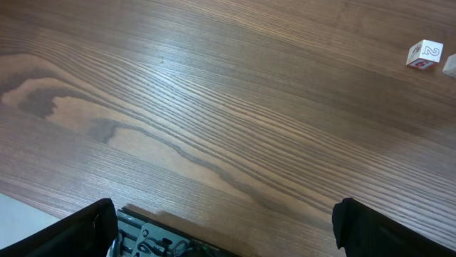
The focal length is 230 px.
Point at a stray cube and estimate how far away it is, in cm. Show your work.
Pixel: (425, 53)
Opposite edges: (421, 68), (428, 40)
Size in pixels = √((428 − 421)² + (68 − 40)²) = 29 px
Physical size ≈ 4.2 cm
Distance = focal length × physical size / size in pixels = 230 × 4.2 / 29 = 33.3 cm
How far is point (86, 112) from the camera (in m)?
0.398
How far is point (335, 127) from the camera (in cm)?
37.2
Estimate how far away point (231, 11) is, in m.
0.402
